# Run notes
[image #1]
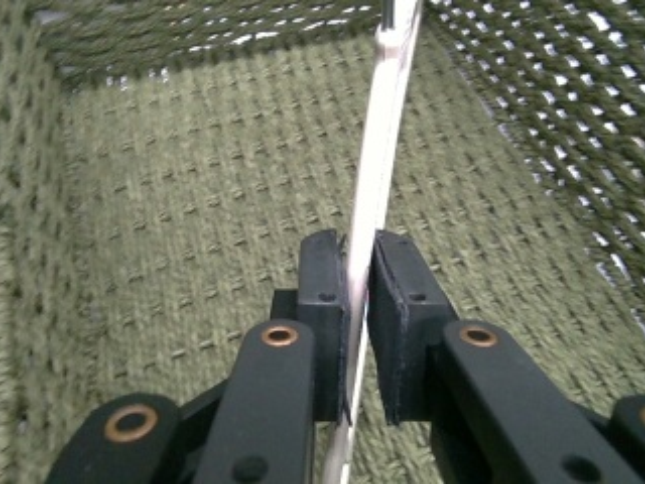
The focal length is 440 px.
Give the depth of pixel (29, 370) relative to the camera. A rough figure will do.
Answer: 136 mm
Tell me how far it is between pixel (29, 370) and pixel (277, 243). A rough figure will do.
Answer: 118 mm
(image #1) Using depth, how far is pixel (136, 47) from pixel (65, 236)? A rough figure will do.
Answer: 127 mm
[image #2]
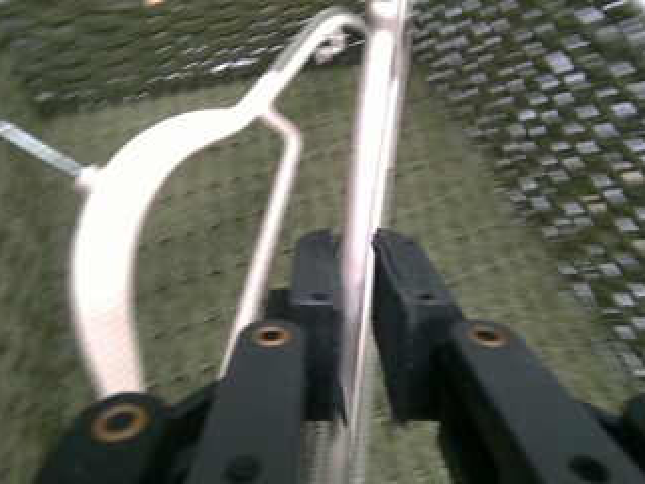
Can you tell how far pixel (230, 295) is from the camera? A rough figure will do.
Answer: 216 mm
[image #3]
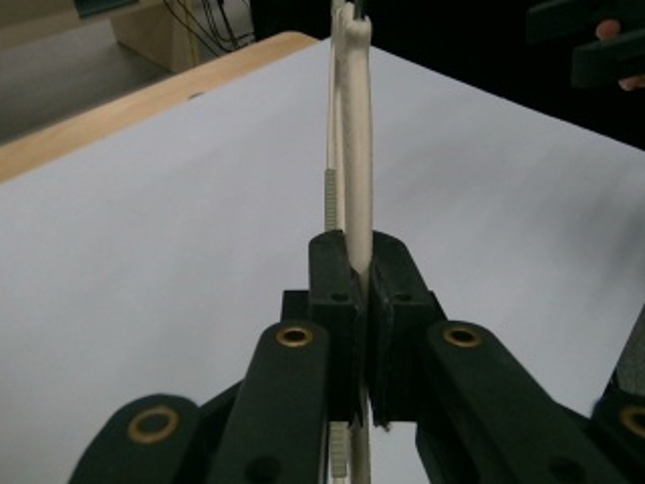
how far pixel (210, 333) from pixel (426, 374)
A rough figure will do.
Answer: 260 mm
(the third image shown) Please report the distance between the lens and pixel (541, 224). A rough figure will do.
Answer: 405 mm
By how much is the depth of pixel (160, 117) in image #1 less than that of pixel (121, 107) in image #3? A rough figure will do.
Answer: 288 mm
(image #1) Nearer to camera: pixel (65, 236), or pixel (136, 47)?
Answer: pixel (65, 236)
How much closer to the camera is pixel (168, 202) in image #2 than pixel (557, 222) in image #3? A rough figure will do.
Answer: 170 mm
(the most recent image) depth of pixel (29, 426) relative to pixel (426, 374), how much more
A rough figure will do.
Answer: 185 mm
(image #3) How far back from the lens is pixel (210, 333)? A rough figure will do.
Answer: 311 mm
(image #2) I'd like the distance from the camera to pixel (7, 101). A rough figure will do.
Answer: 206 mm
